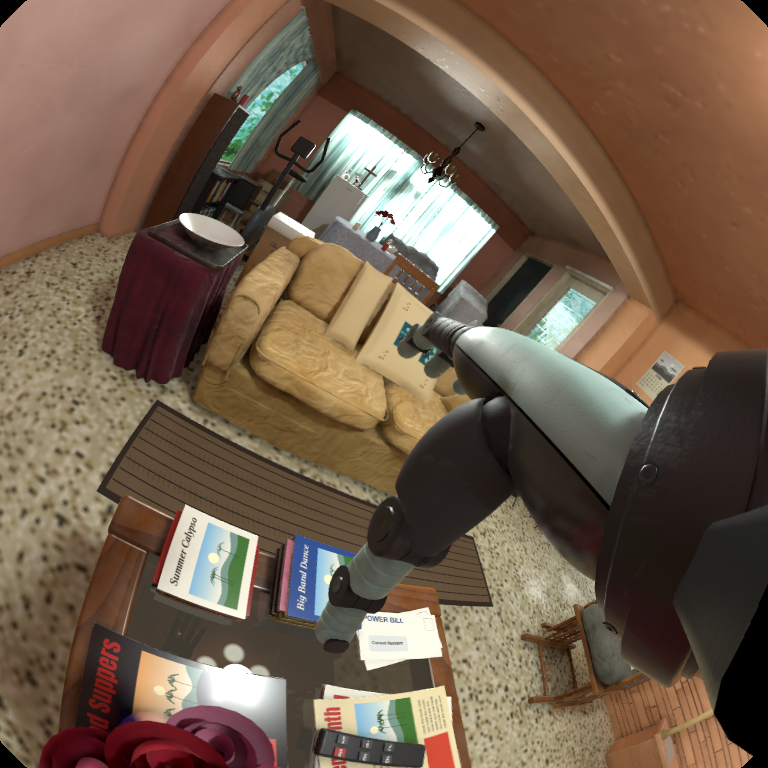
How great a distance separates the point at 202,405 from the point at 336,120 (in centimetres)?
408.6

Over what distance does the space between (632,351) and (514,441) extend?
10.798ft

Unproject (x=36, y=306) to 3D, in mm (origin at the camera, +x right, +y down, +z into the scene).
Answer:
(-1542, -344, 753)

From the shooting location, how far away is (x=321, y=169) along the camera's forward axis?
137.20 inches

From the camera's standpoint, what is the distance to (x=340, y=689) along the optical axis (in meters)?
0.313

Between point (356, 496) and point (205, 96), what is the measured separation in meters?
2.667

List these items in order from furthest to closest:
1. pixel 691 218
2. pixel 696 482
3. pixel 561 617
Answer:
1. pixel 561 617
2. pixel 691 218
3. pixel 696 482

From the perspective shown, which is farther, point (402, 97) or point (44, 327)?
point (402, 97)

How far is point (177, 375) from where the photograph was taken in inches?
45.26

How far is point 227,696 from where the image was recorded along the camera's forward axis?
0.224m

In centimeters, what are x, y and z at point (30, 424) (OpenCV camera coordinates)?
(-113.5, 13.0, 54.6)

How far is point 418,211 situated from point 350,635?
4.607 m

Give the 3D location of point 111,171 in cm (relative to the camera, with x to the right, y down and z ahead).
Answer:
(-168.8, -131.6, 110.8)

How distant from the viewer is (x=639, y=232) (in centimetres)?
171.9

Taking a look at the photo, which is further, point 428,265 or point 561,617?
point 428,265

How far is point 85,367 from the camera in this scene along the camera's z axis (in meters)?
0.844

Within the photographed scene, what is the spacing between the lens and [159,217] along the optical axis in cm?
167.6

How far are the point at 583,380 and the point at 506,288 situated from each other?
15.761ft

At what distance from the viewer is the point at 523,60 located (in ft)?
3.463

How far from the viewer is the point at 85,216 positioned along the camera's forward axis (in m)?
1.134

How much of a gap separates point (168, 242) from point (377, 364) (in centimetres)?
103.3

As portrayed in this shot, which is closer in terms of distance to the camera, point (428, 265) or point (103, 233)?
point (103, 233)

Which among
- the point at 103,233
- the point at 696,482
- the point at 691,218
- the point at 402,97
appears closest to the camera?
the point at 696,482
